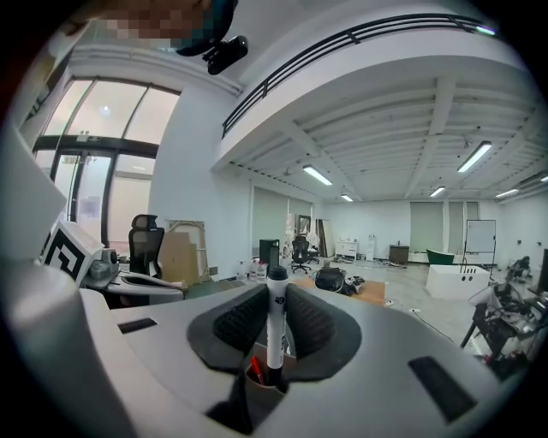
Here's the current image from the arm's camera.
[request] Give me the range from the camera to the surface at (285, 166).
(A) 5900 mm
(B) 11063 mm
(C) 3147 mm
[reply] C
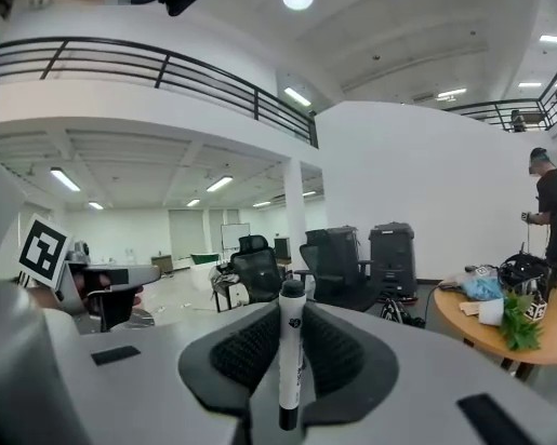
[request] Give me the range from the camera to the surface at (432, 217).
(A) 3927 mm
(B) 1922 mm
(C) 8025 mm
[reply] B
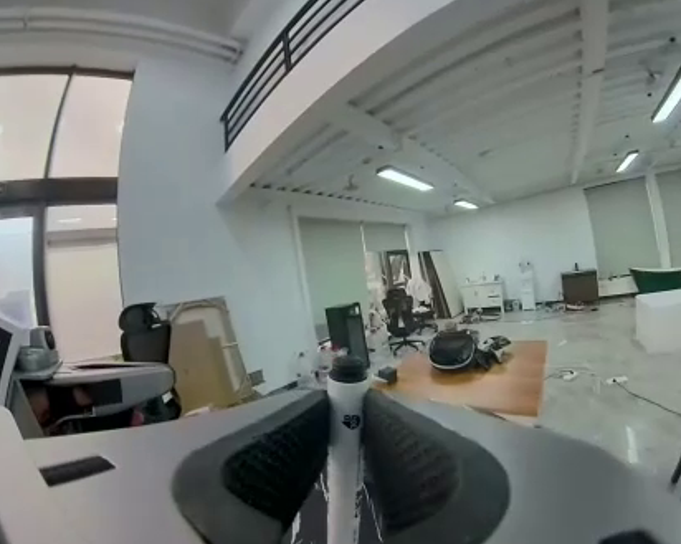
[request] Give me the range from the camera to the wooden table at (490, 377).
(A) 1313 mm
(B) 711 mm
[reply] A
